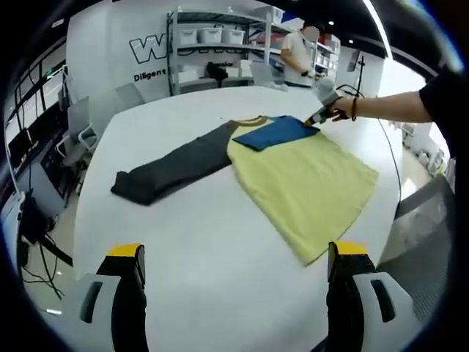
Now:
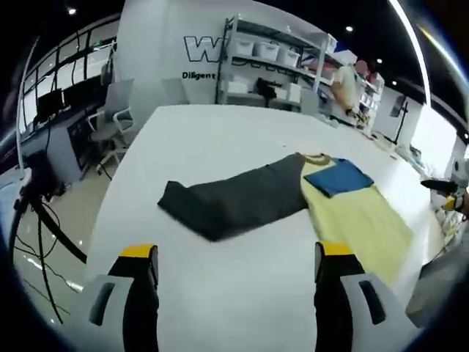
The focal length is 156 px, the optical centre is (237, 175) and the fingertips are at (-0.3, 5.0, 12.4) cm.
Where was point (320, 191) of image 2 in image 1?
[249, 148]
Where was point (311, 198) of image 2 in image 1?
[235, 155]
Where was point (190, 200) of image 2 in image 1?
[132, 181]
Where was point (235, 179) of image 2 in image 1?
[169, 155]
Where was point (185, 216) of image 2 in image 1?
[128, 194]
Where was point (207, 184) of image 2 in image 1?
[145, 165]
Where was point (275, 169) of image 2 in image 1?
[205, 139]
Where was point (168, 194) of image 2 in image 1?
[118, 182]
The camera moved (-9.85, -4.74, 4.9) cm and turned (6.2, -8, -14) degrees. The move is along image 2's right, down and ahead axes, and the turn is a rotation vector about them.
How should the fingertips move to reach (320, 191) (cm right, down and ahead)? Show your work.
Match in image 1: (249, 148)
Lens distortion: too large to triangulate
Depth by eye ≈ 31.4 cm
Right of the camera ≈ 18.6 cm
Down from the camera ≈ 3.6 cm
From the fingertips = (right, down, depth) − fingertips = (18.6, 3.6, 31.4) − (-0.3, 5.0, 12.4) = (18.9, -1.4, 19.0) cm
Between the fingers? no
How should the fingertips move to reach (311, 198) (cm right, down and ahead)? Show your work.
Match in image 1: (235, 155)
Lens distortion: too large to triangulate
Depth by eye ≈ 28.4 cm
Right of the camera ≈ 14.6 cm
Down from the camera ≈ 4.5 cm
From the fingertips = (right, down, depth) − fingertips = (14.6, 4.5, 28.4) − (-0.3, 5.0, 12.4) = (14.9, -0.5, 16.0) cm
Between the fingers? no
